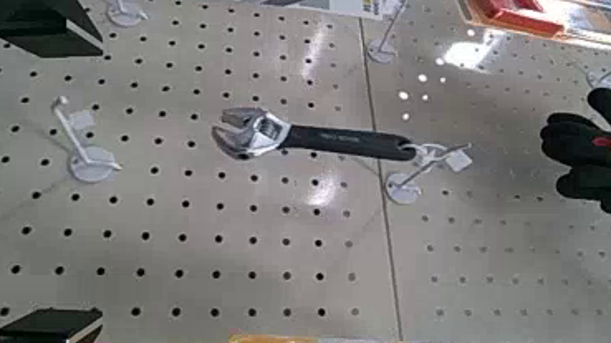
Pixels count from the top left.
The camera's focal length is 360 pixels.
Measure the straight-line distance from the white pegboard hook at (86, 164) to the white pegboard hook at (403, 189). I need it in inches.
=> roughly 11.4 in
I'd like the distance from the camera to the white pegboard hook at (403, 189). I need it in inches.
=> roughly 13.9 in
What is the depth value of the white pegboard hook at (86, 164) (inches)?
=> roughly 11.6 in
